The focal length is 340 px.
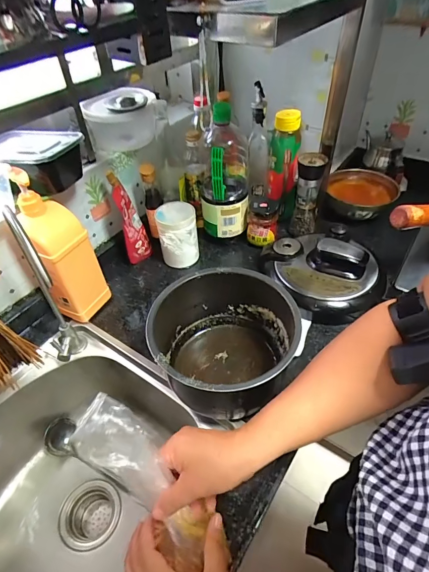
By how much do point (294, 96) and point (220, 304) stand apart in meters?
0.54

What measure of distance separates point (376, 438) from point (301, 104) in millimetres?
792

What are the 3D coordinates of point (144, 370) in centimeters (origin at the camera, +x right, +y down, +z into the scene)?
(-12.4, 14.9, 60.0)

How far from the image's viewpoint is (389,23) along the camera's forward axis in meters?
0.79

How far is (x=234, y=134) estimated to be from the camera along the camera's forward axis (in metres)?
0.70

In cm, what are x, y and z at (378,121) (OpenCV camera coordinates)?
(50.6, -50.7, 108.0)

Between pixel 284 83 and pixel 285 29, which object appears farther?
pixel 284 83

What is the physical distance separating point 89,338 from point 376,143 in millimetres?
851

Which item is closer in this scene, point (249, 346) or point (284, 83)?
point (249, 346)

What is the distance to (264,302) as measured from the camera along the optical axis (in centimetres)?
57.4

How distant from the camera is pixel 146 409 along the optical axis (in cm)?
70.3

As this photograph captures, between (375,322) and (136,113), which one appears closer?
(375,322)

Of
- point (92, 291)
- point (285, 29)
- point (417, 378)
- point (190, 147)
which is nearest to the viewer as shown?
point (417, 378)

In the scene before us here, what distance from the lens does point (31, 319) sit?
0.66m

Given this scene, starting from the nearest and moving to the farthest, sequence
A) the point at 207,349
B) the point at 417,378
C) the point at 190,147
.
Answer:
the point at 417,378 → the point at 207,349 → the point at 190,147

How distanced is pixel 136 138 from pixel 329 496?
2.698 feet

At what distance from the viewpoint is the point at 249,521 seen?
425 millimetres

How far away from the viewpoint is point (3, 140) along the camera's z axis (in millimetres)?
599

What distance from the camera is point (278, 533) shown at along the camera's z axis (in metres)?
1.04

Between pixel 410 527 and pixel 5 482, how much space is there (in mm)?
724

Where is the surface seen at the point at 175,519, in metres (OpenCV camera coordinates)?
(-0.040, 0.234, 0.337)

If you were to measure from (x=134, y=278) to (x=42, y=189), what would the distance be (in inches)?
10.25

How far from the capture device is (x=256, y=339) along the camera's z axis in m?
0.62
